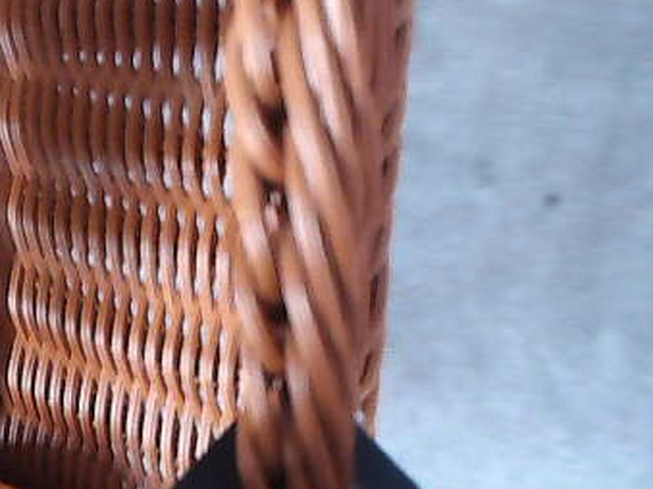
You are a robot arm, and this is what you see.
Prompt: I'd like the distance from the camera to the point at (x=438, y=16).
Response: It's 305 millimetres away.

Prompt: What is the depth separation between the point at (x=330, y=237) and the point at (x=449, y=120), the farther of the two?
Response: by 210 millimetres

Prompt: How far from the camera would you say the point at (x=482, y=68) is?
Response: It's 297 millimetres away.

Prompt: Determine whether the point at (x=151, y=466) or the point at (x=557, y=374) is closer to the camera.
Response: The nearer one is the point at (x=151, y=466).

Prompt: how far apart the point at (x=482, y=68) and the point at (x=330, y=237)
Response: Somewhere around 218 millimetres.

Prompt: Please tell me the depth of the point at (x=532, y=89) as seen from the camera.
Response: 289 millimetres or so.

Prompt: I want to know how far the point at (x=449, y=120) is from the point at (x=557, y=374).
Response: The distance is about 94 millimetres.

